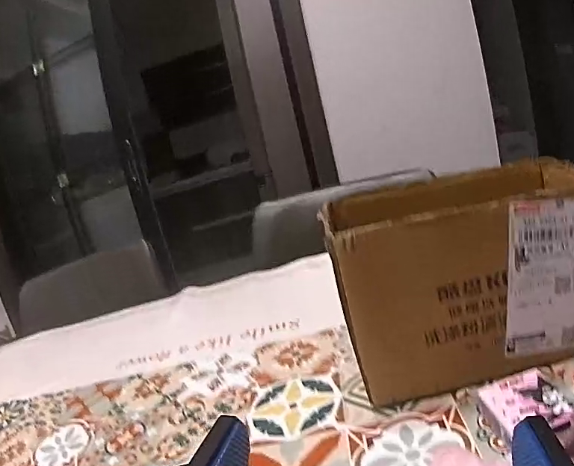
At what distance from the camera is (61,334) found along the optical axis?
82.7 centimetres

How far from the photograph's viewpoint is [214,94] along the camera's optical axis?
356.9 centimetres

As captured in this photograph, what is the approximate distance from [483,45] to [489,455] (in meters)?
3.893

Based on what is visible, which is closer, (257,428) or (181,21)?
(257,428)

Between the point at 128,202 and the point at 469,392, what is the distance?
1.662m

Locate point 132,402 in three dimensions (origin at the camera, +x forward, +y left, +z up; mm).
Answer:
(476, 182, -182)

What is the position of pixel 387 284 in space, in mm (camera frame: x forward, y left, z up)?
(314, -70, -36)

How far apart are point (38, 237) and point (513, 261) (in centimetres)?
198.3

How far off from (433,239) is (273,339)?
285 millimetres

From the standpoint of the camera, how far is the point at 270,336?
0.546 meters

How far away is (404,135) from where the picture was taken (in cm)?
151.8

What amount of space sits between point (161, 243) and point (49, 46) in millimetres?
983

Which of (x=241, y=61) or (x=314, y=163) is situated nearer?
(x=314, y=163)

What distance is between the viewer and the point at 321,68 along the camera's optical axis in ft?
4.890

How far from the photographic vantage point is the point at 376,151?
1.540 metres

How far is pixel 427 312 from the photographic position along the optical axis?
12.46 inches

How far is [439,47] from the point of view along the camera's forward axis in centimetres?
143.8

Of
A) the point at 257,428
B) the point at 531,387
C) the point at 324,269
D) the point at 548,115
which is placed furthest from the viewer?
the point at 548,115

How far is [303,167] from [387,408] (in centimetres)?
137.8

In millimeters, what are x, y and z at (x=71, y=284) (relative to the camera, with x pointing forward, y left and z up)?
(897, 462, -91)

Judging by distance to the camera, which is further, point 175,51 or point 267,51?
point 175,51

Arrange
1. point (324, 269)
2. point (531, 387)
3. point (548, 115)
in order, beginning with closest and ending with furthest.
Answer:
point (531, 387) < point (324, 269) < point (548, 115)

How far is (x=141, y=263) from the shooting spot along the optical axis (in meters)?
0.884
